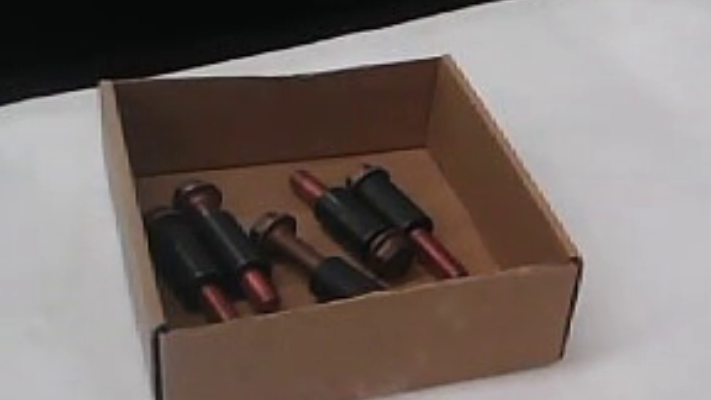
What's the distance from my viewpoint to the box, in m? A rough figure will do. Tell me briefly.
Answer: 0.41 m or so.
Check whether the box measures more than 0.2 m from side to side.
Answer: No
